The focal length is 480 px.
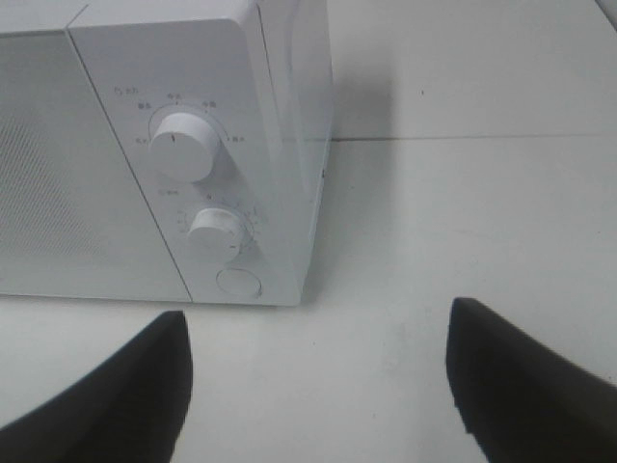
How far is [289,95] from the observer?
33.8 cm

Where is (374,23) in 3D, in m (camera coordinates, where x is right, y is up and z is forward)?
(0.108, 0.312, 0.797)

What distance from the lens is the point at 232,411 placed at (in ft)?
1.17

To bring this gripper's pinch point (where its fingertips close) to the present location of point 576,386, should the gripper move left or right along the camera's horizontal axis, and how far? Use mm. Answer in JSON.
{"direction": "right", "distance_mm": 42}

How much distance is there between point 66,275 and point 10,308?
0.09 metres

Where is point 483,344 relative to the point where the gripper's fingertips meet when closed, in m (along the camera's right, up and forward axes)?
(0.035, 0.005, -0.023)

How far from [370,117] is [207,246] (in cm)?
34.7

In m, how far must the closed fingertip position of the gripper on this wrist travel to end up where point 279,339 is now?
0.29

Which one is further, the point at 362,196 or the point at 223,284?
the point at 362,196

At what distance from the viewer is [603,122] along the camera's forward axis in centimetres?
55.6

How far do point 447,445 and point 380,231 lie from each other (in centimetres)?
20.0

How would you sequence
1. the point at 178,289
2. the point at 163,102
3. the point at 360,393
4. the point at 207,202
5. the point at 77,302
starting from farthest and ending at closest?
the point at 77,302, the point at 178,289, the point at 360,393, the point at 207,202, the point at 163,102

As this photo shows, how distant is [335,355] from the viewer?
380mm

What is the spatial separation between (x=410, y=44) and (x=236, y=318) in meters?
0.52

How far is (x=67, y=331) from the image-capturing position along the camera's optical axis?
423 mm

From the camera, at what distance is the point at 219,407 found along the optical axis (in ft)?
1.18

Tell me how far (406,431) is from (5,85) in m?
0.33

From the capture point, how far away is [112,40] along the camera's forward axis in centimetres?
24.8

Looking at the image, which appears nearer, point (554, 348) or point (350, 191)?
point (554, 348)

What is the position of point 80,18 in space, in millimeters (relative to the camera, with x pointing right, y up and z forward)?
(-117, 99, 248)

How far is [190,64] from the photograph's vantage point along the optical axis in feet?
0.82

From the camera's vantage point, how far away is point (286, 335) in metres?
0.40

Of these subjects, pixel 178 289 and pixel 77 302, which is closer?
pixel 178 289

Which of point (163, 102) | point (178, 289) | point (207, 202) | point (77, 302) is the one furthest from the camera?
point (77, 302)

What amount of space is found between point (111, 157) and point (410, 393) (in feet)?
0.86

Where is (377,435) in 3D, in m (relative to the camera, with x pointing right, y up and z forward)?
(0.047, -0.153, 0.335)

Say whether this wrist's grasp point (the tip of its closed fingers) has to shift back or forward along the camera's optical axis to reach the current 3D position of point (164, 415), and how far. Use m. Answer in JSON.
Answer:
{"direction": "back", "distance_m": 0.018}
